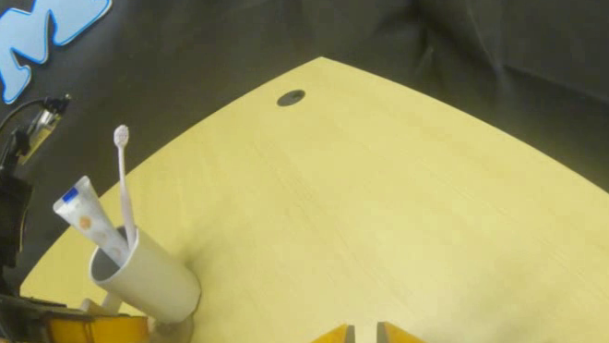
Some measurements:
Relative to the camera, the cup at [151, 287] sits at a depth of 0.223 meters.
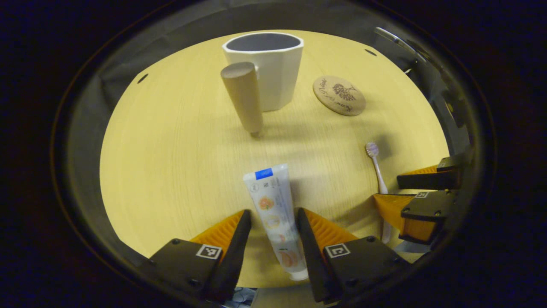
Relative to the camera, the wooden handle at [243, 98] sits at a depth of 0.088 meters.
